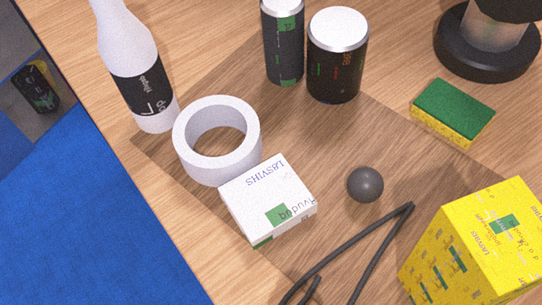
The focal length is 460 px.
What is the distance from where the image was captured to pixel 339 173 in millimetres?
561

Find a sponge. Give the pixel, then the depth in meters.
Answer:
(452, 112), 0.568 meters

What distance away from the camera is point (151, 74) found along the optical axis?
20.49 inches

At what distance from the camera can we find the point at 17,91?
1817mm

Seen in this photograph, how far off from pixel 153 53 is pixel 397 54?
0.346 metres

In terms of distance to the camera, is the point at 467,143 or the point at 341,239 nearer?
the point at 341,239

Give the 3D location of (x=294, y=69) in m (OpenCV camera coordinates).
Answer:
(0.031, -0.110, 0.603)

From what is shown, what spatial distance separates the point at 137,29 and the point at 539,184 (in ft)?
1.613

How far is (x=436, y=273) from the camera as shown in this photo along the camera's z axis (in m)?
0.390

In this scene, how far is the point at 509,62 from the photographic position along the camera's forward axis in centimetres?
59.4

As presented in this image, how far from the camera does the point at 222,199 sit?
54.0 centimetres

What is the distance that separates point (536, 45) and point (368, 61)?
21.9cm

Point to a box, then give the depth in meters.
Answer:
[267,200], 0.517 meters

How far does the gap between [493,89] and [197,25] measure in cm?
43.8

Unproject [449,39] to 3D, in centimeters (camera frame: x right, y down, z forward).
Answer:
(24.1, -15.3, 61.9)

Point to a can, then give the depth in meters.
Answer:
(284, 40), 0.553 meters

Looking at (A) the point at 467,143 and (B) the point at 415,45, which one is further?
(B) the point at 415,45

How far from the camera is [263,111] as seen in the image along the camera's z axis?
0.616m

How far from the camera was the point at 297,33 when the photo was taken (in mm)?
553

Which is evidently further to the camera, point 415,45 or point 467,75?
point 415,45
